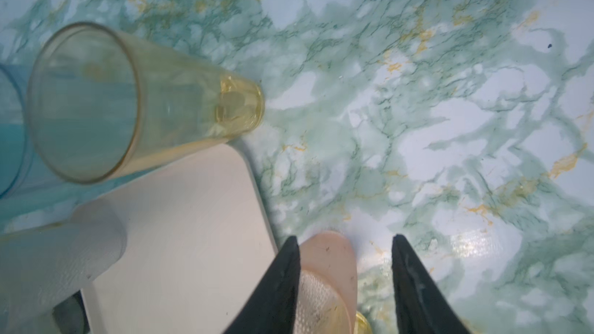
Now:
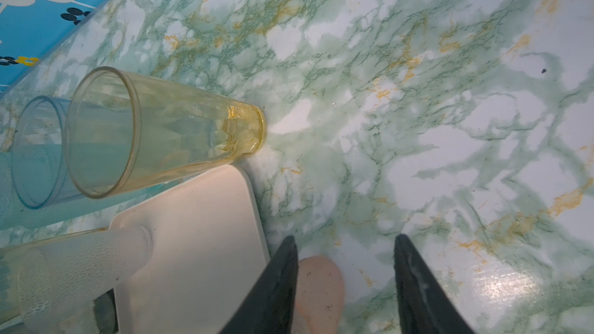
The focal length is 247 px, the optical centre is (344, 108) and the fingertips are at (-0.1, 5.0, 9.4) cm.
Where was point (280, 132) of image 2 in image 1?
[280, 107]
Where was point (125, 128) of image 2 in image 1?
[110, 101]
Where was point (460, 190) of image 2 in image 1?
[469, 160]
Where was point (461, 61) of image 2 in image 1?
[473, 35]
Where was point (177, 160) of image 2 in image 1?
[182, 137]
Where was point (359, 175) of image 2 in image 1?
[369, 149]
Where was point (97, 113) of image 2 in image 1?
[68, 83]
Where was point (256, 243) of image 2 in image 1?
[257, 224]
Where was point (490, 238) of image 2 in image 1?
[496, 202]
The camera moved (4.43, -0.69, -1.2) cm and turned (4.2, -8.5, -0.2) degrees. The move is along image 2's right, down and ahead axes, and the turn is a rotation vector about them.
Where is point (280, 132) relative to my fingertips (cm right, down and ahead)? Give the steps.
Match in image 1: (280, 107)
Lens distortion: small
With the camera's turn undone = (280, 107) rotated by (-4.2, 8.5, 0.2) degrees = (318, 125)
Disparity in x = 318 - 280 = 38 px
Pixels from centre = 318 - 344 = -26 px
Depth = (focal length × move right - pixels from centre × move ahead) / disparity = (247 × 4.43 - (-26) × (-1.2)) / 38 = (1094.21 - 31.2) / 38 = 1063.01 / 38 = 28.0 cm
Right of the camera = (x - centre x) × depth / focal length = (280 - 344) × 28.0 / 247 = -7.3 cm
Down from the camera = (y - centre y) × depth / focal length = (132 - 108) × 28.0 / 247 = 2.7 cm
From the fingertips = (right, down, depth) - fingertips = (-7.3, 2.7, 28.0) - (-0.1, 5.0, 9.4) = (-7.2, -2.3, 18.6) cm
If I closed now, would that point be between the fingertips? no
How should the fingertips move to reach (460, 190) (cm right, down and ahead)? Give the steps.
Match in image 1: (469, 160)
Lens distortion: small
With the camera's turn undone = (469, 160) rotated by (-4.2, 8.5, 0.2) degrees = (522, 186)
Disparity in x = 522 - 460 = 62 px
Pixels from centre = 522 - 344 = 178 px
Depth = (focal length × move right - pixels from centre × move ahead) / disparity = (247 × 4.43 - 178 × (-1.2)) / 62 = (1094.21 - (-213.6)) / 62 = 1307.81 / 62 = 21.1 cm
Right of the camera ≈ 9.8 cm
Down from the camera ≈ 6.6 cm
From the fingertips = (right, down, depth) - fingertips = (9.8, 6.6, 21.1) - (-0.1, 5.0, 9.4) = (9.9, 1.6, 11.7) cm
If I closed now, would that point be between the fingertips? no
